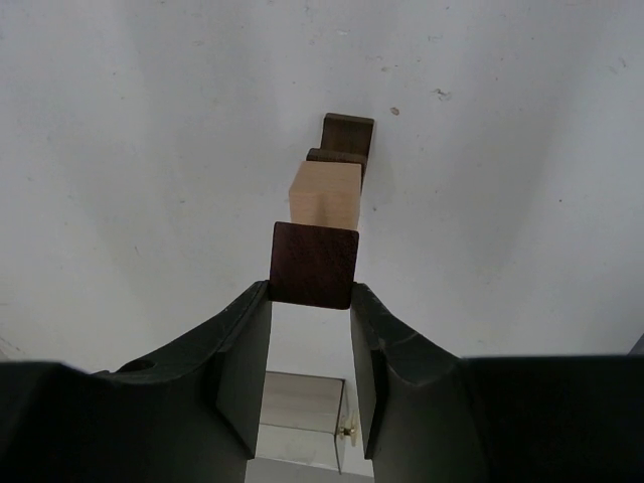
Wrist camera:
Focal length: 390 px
- Does the spot at (336,399) fall at a range of less than 6.8 inches from the camera?
- No.
- Tell me if the spot at (245,163) is nearer to the camera than 17 inches.
- Yes.
- Distance of the spot at (572,314) from the lens? Report lengths in inches.
- 12.1 inches.
- Estimate the camera's range to the spot at (426,39). Report lengths in inches.
- 8.1 inches.
- What's the distance to the spot at (11,130) from the camera position? Report lengths in inches.
- 11.3 inches.
- Which is the far one, the spot at (550,335) or the spot at (405,185)?
- The spot at (550,335).
- Find the real distance, not the image one, between the spot at (11,130) and the spot at (426,39). Report lengths in inches.
- 11.7 inches.
